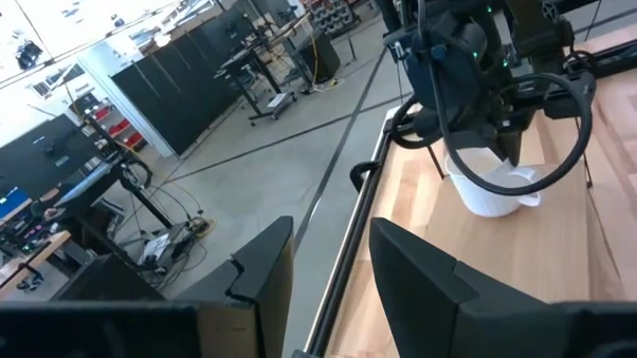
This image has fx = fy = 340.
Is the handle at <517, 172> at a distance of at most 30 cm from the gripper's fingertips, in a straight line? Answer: nope
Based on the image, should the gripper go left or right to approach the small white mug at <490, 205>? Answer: right
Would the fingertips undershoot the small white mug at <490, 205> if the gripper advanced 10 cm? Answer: yep
